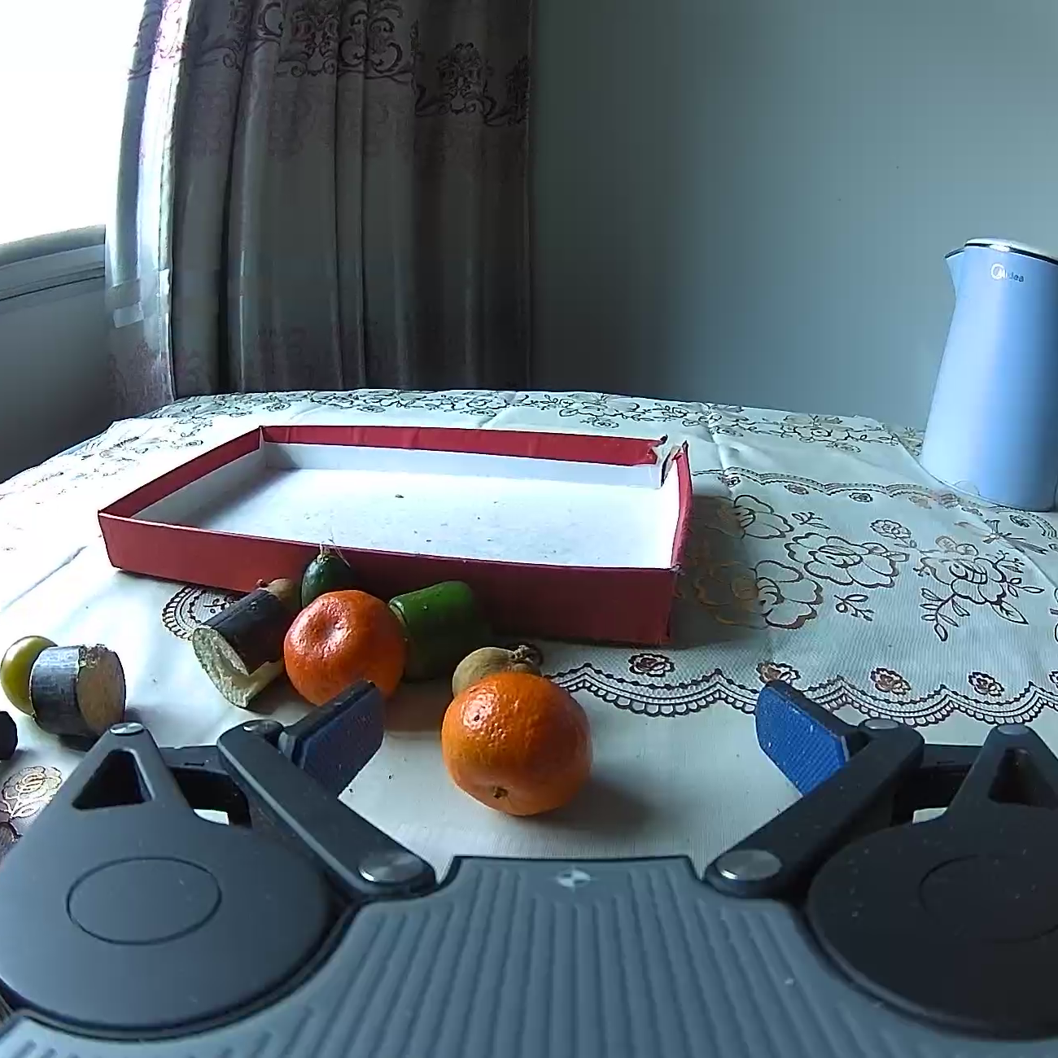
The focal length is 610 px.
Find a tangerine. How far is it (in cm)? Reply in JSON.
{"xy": [516, 736], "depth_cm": 15.2}
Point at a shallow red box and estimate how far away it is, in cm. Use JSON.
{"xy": [566, 531], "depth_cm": 34.5}
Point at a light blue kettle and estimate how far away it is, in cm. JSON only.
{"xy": [1004, 439], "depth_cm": 41.4}
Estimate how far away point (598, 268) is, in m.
1.209
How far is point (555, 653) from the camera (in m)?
0.243
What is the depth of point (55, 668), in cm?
15.6
